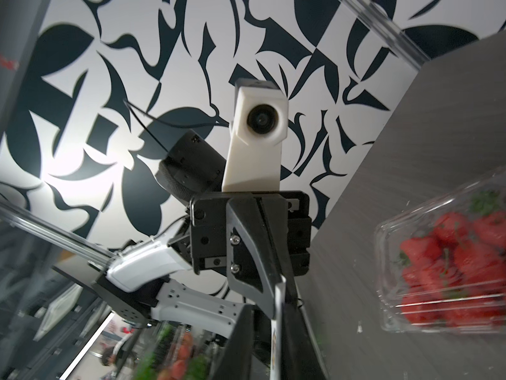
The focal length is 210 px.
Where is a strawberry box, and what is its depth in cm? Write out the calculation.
Pixel: (480, 256)
Endpoints: (479, 178), (479, 332)
Apparent span = 332 − 178 = 154 px
True span ≈ 16.3 cm
Distance = focal length × true span / apparent span = 210 × 16.3 / 154 = 22.2 cm
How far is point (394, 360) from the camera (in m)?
0.31
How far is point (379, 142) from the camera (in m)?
0.63
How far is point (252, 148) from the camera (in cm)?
15.1
